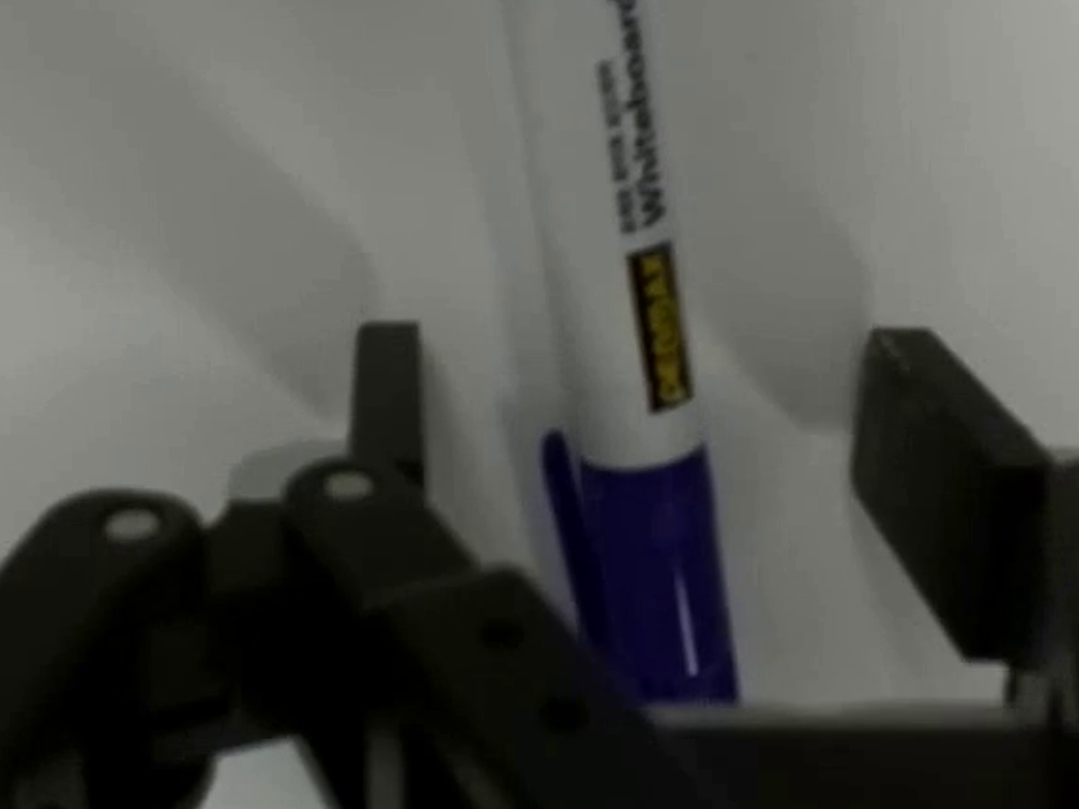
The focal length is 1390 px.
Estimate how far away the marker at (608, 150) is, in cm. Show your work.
Physical span ≈ 1.5 cm
Edge pixels: (529, 161), (659, 144)
Apparent span = √((659 - 529)² + (161 - 144)²) = 131 px
Distance from the camera = focal length · physical span / apparent span = 1390 · 1.5 / 131 = 15.9 cm
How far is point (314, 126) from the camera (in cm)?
16.8
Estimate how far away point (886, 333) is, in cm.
16.2
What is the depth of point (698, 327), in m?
0.174
